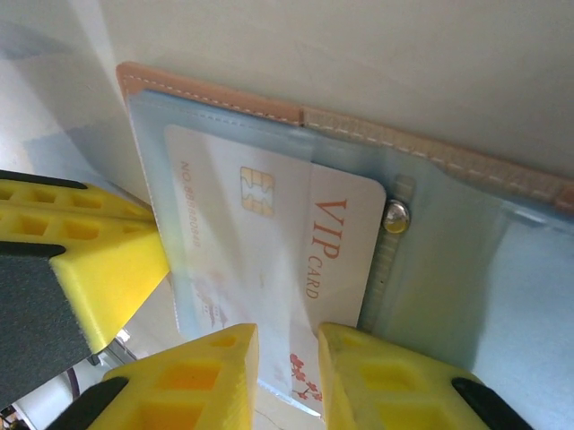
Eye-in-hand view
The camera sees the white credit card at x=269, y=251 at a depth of 3.5 inches.
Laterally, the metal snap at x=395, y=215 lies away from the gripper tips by 0.8 inches to the right.
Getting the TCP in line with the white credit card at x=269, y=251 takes 0.2 inches to the left and 1.0 inches up.
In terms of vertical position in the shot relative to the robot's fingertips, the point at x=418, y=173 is further up.
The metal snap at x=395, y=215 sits 2.6 inches from the camera.
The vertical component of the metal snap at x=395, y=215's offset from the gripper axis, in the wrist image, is 1.7 inches up.
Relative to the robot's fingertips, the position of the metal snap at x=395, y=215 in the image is higher.
